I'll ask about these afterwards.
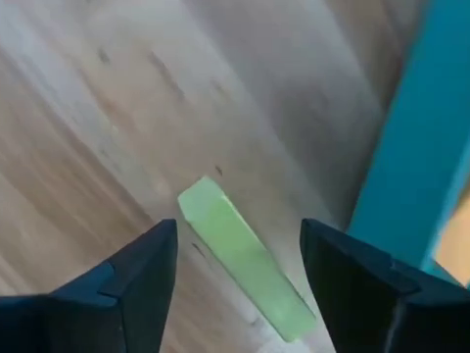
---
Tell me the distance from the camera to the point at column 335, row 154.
142 mm
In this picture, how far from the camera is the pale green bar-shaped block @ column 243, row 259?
106 mm
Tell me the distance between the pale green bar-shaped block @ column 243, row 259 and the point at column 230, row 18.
87 mm
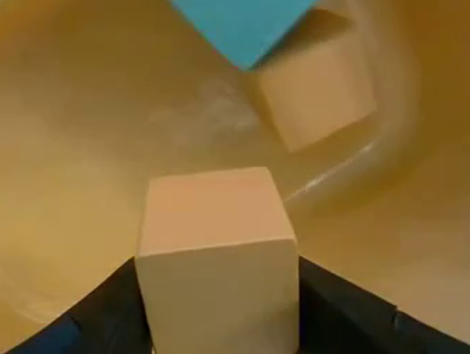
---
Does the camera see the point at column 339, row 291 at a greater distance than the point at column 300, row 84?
No
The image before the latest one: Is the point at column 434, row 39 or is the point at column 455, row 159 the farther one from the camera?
The point at column 434, row 39
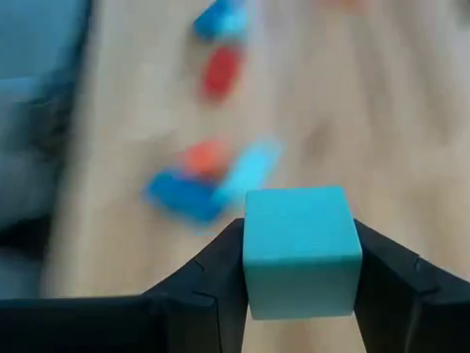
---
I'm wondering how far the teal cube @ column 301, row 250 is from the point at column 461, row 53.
370 mm
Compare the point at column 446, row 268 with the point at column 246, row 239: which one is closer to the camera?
The point at column 246, row 239
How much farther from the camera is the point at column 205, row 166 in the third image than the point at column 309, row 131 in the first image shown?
155 mm
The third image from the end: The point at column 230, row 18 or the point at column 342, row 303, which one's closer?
The point at column 342, row 303
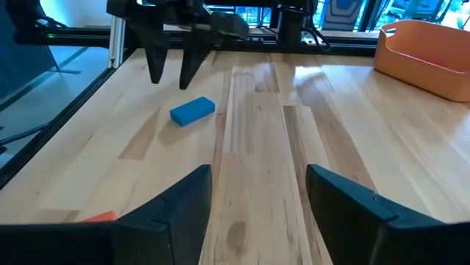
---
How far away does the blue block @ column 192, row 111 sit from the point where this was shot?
344 mm
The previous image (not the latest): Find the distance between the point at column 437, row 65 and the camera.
322 mm
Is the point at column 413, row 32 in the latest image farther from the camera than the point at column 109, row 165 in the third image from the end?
Yes
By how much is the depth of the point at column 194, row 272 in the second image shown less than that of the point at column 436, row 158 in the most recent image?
219 mm
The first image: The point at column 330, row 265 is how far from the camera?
86 mm
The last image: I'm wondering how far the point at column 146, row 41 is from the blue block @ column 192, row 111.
109 mm
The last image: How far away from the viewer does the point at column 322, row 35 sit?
547 mm
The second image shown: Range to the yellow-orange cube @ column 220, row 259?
83 mm
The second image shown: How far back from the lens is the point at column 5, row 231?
171 mm
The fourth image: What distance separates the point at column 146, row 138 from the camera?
314 mm
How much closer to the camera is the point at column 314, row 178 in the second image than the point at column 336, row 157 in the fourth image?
115 mm
